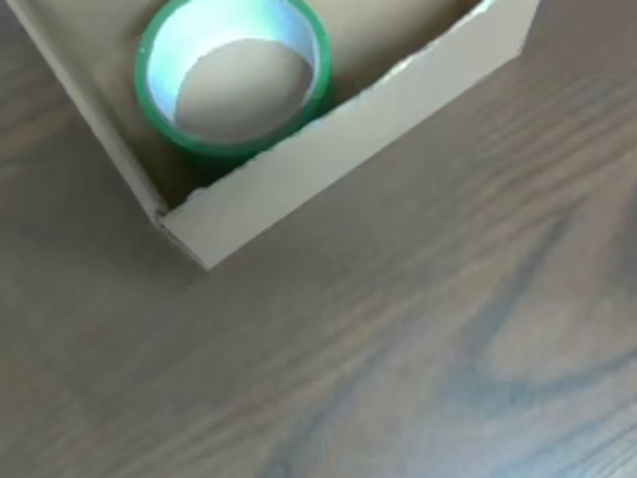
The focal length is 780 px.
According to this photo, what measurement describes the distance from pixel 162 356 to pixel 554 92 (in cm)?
23.3

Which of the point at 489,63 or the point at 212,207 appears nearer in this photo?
the point at 212,207

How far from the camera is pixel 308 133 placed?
0.29m

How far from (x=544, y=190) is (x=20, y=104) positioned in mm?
272

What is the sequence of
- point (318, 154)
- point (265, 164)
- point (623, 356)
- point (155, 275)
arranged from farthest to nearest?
point (155, 275) → point (623, 356) → point (318, 154) → point (265, 164)

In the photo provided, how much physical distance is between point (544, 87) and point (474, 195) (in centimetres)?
6.8

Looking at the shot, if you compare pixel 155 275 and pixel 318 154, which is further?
pixel 155 275

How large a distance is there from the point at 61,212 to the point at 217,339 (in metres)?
0.10

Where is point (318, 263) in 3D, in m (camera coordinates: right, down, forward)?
(0.000, 0.011, 0.379)

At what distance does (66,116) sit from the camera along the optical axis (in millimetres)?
405

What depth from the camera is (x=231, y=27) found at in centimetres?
39.7

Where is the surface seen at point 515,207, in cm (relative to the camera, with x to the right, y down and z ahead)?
(9.6, -1.6, 37.8)

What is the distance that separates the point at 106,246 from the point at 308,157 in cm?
12.6

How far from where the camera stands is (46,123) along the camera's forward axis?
40.4cm

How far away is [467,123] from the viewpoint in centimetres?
39.0

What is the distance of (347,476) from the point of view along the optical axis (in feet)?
1.17

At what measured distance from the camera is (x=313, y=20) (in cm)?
35.8

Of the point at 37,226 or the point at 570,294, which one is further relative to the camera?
the point at 37,226

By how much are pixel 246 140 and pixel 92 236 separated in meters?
0.09

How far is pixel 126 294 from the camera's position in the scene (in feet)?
1.25

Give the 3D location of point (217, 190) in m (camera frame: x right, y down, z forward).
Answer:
(-0.037, -0.018, 0.290)

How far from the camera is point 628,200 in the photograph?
0.38 meters

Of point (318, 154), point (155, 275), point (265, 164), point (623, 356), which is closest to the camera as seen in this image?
point (265, 164)
